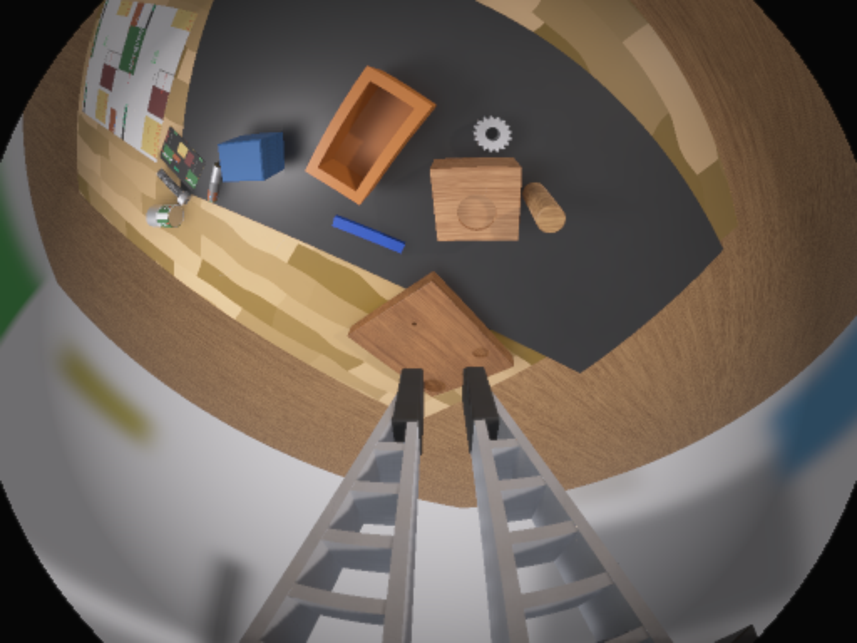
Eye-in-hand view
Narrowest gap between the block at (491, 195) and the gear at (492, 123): 0.008 meters
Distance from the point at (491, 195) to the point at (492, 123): 0.062 meters
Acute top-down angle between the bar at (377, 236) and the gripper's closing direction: 26 deg
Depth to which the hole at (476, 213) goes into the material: 0.005 meters
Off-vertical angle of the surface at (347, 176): 4 deg
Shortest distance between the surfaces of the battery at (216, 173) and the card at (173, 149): 0.023 meters
